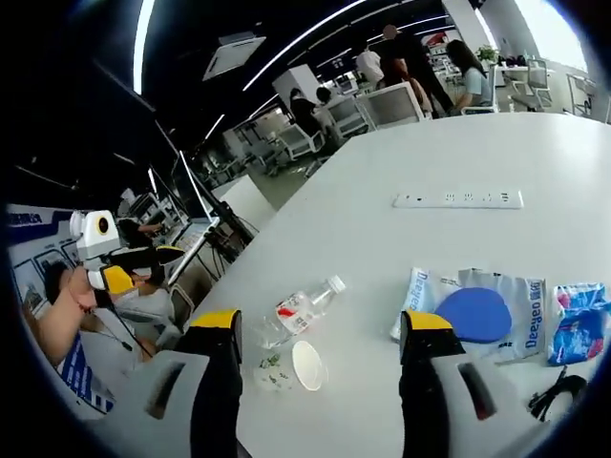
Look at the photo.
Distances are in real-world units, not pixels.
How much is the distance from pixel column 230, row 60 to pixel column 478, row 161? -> 357.4 cm
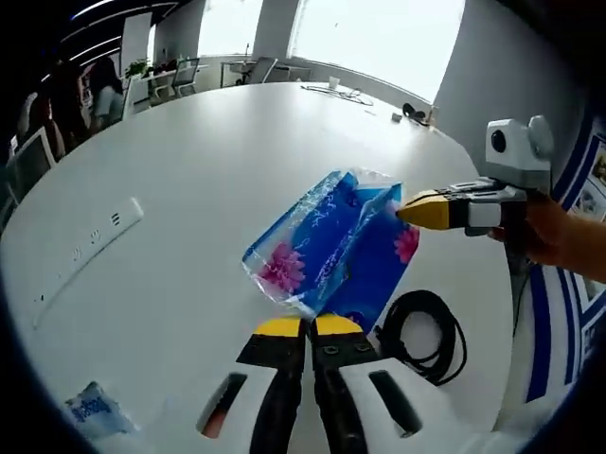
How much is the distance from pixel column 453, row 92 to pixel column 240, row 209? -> 204.2 cm
